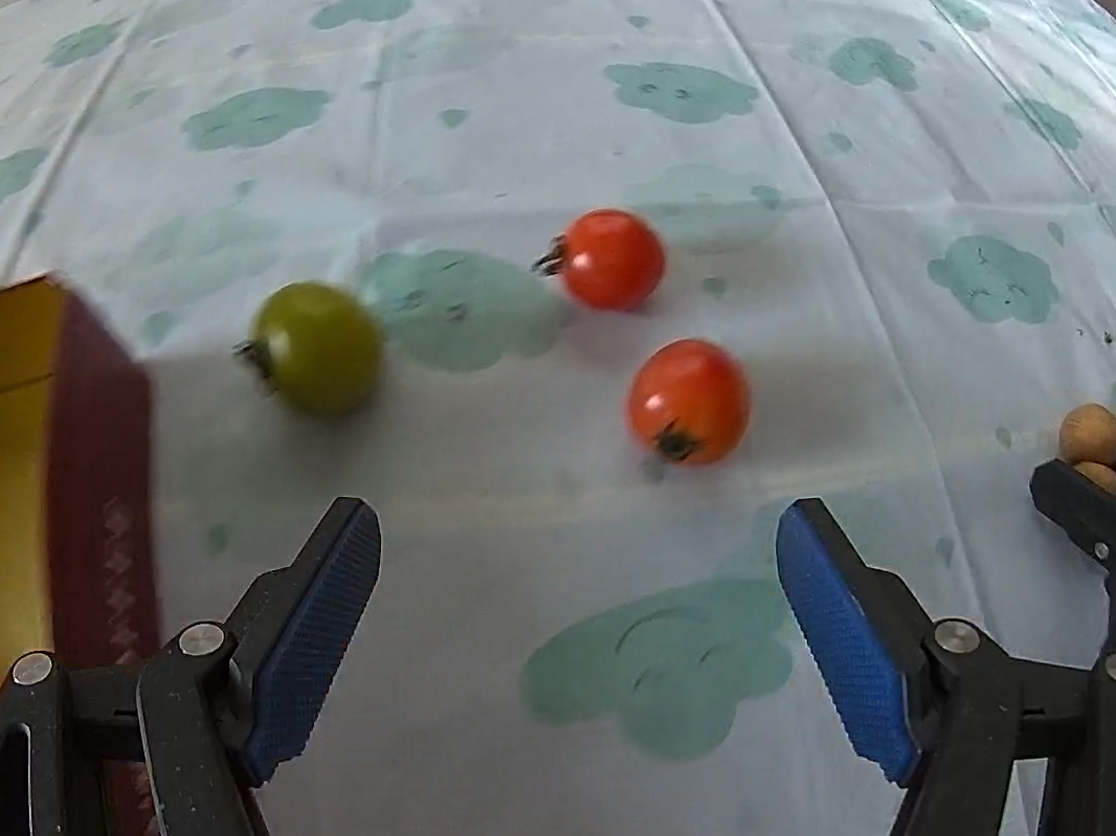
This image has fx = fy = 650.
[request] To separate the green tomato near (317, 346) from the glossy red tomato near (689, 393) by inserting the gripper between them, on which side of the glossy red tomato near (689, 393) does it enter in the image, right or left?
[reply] left
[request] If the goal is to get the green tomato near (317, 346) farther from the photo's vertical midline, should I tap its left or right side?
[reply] right
